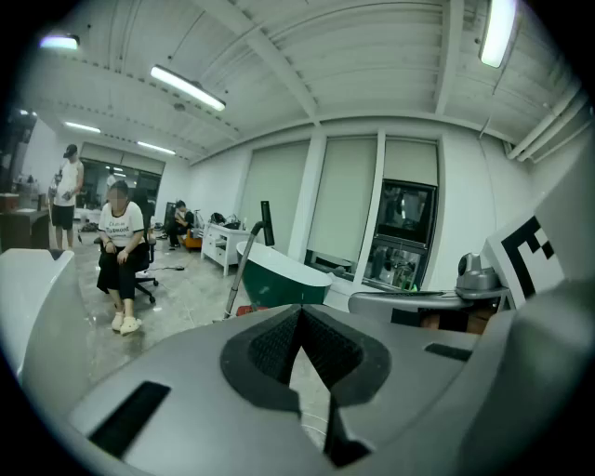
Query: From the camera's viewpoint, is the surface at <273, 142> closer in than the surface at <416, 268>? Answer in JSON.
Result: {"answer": false}
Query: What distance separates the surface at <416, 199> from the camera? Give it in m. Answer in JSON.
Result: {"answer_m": 1.52}
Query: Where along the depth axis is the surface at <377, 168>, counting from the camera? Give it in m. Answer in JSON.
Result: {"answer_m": 1.51}
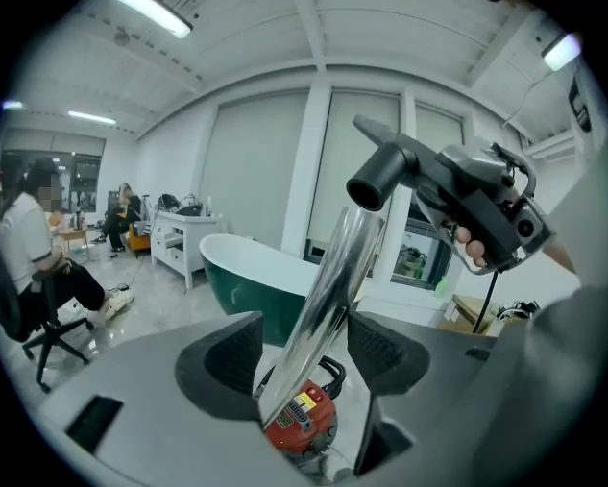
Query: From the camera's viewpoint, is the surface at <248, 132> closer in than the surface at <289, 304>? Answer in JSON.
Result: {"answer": false}
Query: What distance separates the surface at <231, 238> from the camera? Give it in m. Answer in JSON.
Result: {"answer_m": 1.28}
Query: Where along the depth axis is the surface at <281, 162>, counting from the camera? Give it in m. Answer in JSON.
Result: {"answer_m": 1.52}
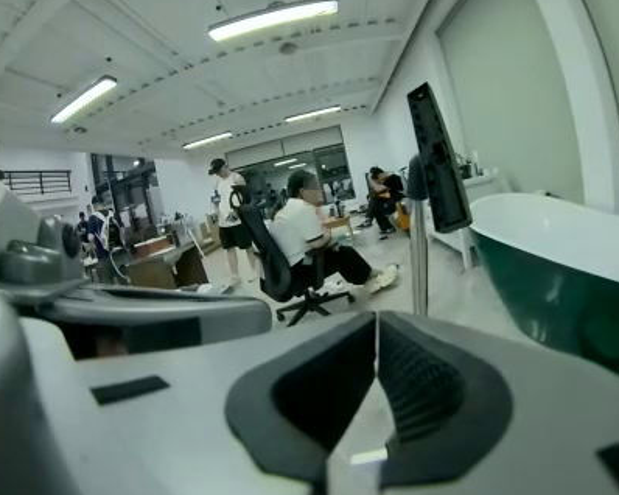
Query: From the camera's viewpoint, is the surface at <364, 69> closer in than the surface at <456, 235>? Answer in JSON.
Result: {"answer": false}
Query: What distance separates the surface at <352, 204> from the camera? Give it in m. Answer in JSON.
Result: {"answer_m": 4.54}
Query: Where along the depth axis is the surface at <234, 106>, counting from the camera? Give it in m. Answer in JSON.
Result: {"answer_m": 4.03}
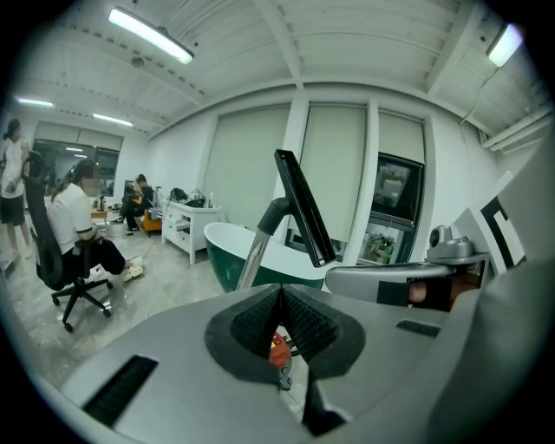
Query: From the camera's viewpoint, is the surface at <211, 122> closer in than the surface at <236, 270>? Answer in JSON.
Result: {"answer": false}
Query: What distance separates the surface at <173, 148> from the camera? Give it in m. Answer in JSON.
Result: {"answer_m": 2.48}
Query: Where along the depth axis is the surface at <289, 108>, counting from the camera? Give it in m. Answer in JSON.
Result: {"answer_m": 1.64}
